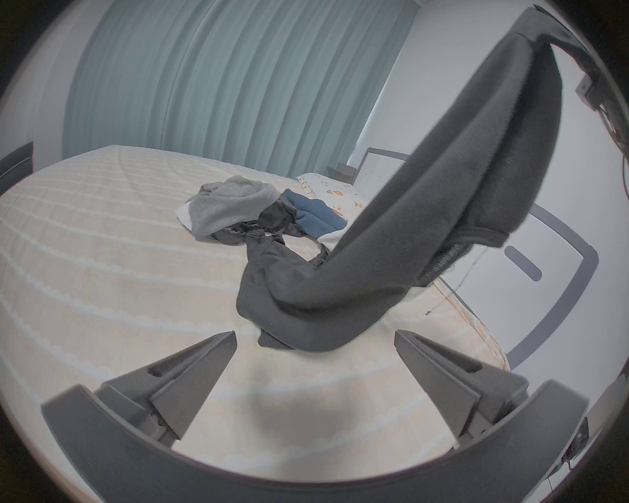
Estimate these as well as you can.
Input: Which one is more distant from the lens: the point at <203, 242> or the point at <381, 105>?
Output: point at <381, 105>
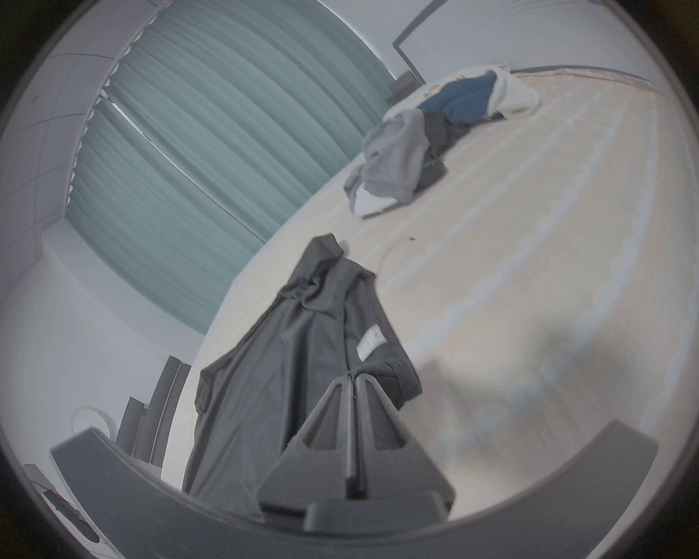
Input: Which one is more distant from the lens: the point at <426, 385> or the point at <403, 334>?
Output: point at <403, 334>
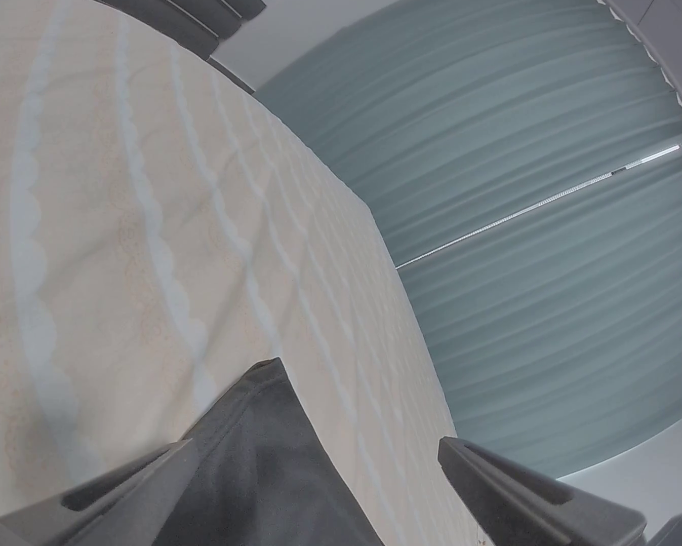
Input: Which one is more distant from the lens: the point at <379, 485> or the point at <189, 242>?
Output: point at <379, 485>
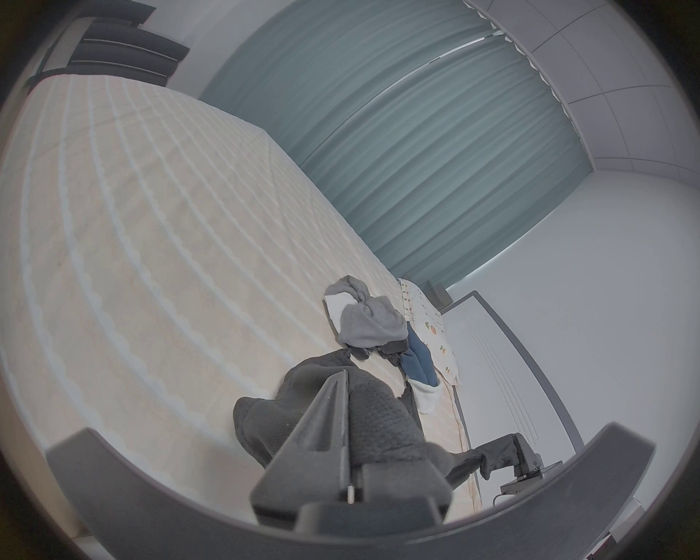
Input: Which one is more distant from the lens: the point at <356, 299> or the point at <308, 160>?
Output: point at <308, 160>
